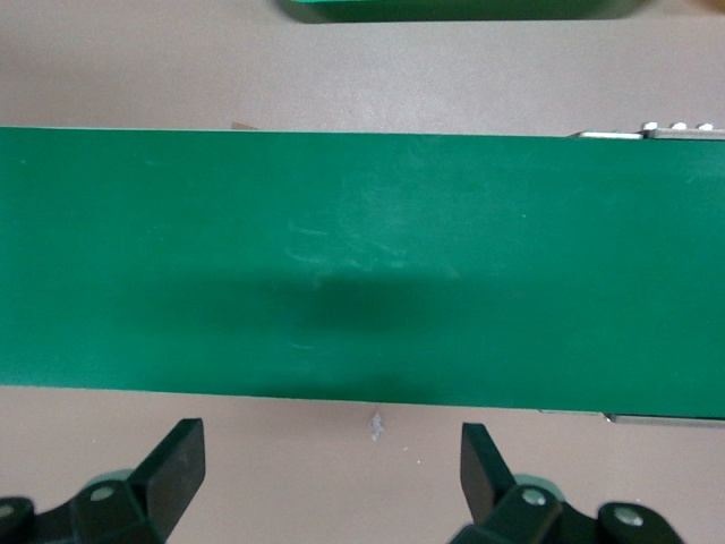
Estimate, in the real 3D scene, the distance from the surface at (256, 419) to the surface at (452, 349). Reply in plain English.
A straight line from the surface at (256, 419) to the surface at (452, 349) would be 172 mm long.
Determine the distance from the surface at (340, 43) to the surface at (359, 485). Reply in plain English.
The distance separating the surface at (340, 43) and the surface at (359, 485) is roughly 319 mm.
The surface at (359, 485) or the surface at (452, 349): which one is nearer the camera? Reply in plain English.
Of the surface at (359, 485) and the surface at (452, 349), the lower depth value goes to the surface at (452, 349).
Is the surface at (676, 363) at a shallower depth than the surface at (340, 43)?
Yes
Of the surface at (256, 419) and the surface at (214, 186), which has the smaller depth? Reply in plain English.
Between the surface at (214, 186) and the surface at (256, 419), the nearer to the camera turns out to be the surface at (214, 186).
